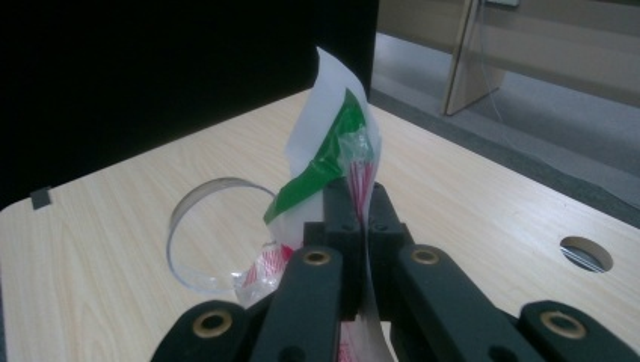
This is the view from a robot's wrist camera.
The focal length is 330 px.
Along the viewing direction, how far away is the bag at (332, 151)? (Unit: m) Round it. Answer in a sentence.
The bag at (332, 151) is at a depth of 0.12 m.
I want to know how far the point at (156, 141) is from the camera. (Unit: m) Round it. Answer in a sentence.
The point at (156, 141) sits 0.97 m from the camera.
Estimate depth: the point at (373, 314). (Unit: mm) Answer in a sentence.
Seen from the camera, the point at (373, 314) lies at a depth of 74 mm.
